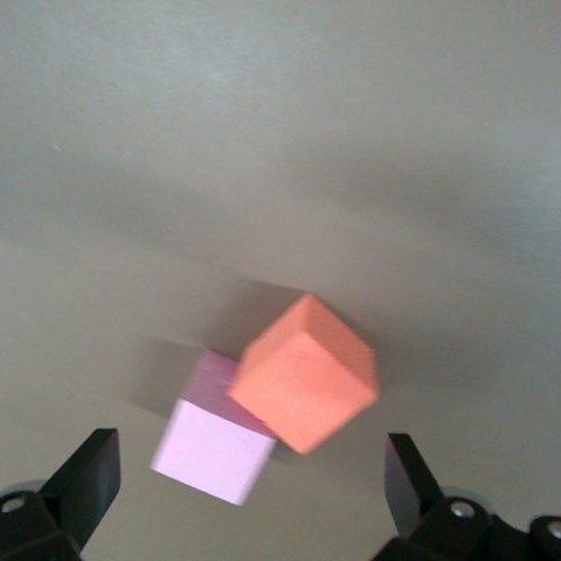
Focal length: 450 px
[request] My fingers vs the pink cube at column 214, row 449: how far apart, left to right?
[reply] Left 3.1 cm.
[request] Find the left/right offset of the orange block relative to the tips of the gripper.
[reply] Right 2.5 cm.
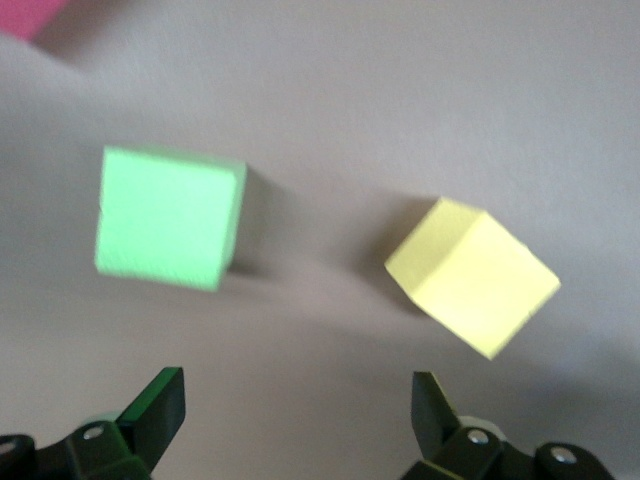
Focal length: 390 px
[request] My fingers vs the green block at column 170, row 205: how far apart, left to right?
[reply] Left 6.3 cm.
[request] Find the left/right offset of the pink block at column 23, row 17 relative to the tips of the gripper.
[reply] Left 14.5 cm.
